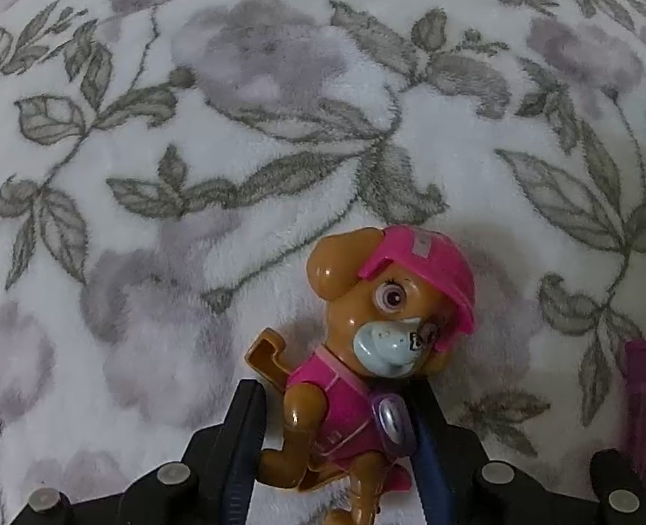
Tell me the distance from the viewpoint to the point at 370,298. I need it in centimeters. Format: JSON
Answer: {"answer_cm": 10.1}
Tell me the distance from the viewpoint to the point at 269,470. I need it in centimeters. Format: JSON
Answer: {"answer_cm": 9.6}
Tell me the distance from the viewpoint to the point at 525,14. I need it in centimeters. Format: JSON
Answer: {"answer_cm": 17.1}
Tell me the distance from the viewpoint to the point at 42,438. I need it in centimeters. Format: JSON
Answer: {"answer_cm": 11.8}
